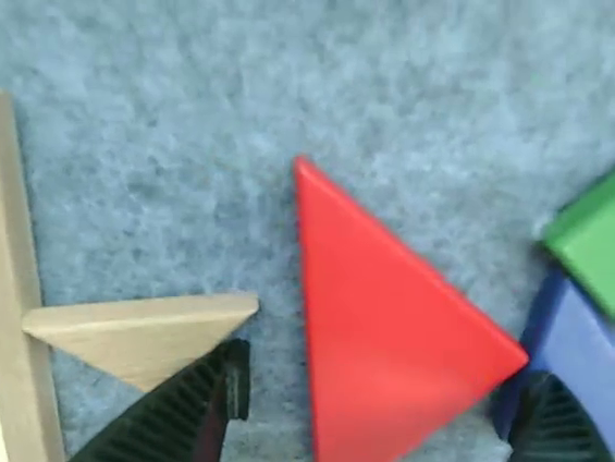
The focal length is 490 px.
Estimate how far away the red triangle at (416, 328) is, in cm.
10.2
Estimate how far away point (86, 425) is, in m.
0.128
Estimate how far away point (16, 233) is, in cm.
9.9
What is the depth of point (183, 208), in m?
0.101
